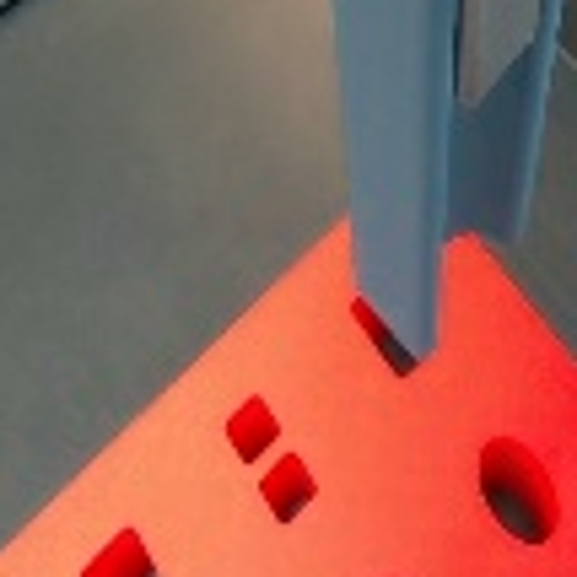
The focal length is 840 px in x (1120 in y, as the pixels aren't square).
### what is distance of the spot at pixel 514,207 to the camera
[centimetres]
18.3 cm.

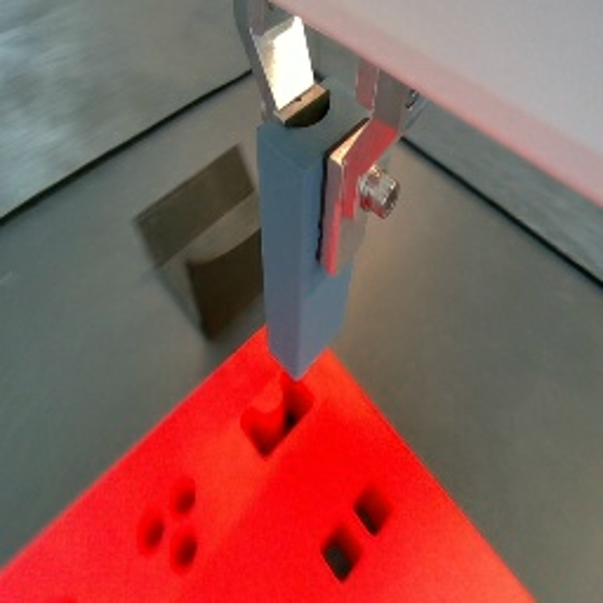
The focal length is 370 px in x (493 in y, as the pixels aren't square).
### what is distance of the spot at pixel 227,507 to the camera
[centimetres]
20.1 cm.

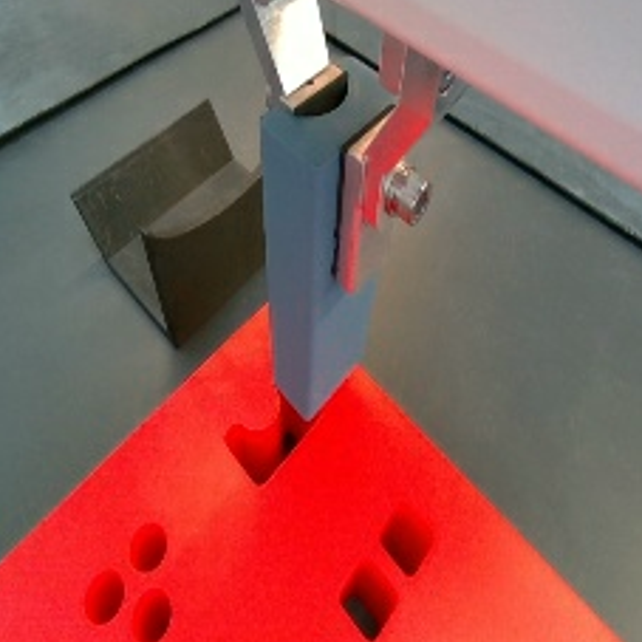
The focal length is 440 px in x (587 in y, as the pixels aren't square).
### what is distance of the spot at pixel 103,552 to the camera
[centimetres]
17.3 cm.

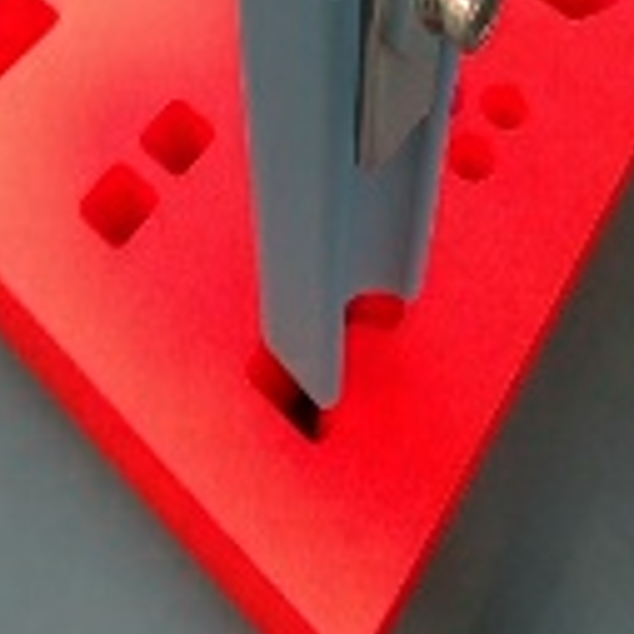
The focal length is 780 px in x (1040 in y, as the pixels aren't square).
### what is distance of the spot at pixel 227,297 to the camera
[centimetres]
21.3 cm.

